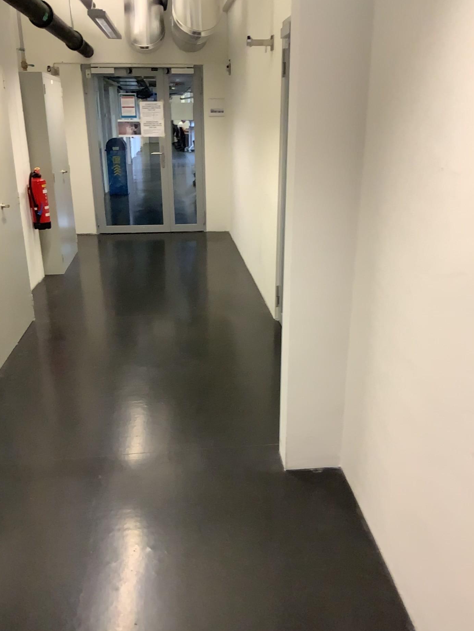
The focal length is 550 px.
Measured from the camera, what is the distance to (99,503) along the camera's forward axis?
2300 millimetres

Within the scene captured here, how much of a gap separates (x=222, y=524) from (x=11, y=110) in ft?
10.2

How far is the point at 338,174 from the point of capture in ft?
6.81

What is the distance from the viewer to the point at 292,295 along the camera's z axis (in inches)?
88.0

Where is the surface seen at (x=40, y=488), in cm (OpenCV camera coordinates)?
(-85, 75, 238)

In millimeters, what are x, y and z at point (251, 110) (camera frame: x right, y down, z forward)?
(127, -1836, 4865)

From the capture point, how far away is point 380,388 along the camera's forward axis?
200 centimetres

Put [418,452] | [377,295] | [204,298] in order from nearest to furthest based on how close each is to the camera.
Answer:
[418,452]
[377,295]
[204,298]

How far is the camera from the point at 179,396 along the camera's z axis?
125 inches

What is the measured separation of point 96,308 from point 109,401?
1.61 metres

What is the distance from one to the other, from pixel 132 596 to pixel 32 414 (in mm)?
1371

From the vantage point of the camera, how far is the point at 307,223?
212 centimetres

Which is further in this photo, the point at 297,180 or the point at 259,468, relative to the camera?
the point at 259,468

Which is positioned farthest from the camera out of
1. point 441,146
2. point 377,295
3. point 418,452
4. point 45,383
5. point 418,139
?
point 45,383

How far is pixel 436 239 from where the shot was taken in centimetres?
151

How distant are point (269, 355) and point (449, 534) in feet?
7.30

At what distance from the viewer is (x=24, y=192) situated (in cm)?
392

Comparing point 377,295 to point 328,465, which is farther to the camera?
point 328,465

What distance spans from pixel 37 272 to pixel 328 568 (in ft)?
12.1

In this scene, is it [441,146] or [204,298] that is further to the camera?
[204,298]

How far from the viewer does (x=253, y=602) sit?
1.88 m

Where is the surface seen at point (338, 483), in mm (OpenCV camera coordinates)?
(450, 743, 2440)

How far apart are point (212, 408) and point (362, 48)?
6.32ft
